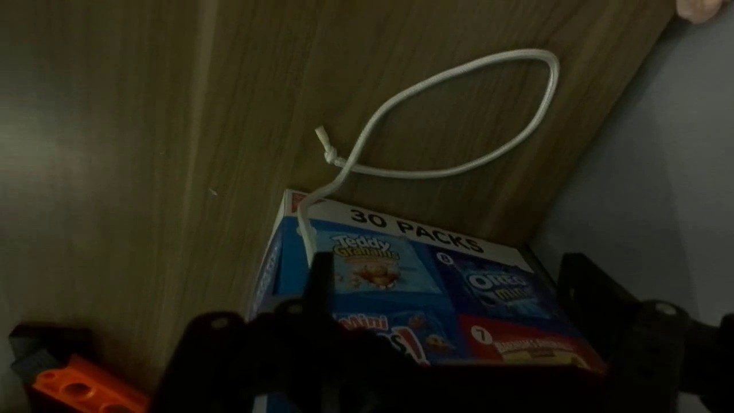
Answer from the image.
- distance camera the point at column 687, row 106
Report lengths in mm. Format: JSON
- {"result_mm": 312}
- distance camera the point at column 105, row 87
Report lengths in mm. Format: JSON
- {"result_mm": 298}
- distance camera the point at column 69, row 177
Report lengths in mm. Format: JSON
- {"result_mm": 334}
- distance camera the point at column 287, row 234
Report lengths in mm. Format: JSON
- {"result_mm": 304}
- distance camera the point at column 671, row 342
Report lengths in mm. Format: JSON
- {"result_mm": 94}
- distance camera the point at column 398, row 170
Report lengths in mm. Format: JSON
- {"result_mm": 363}
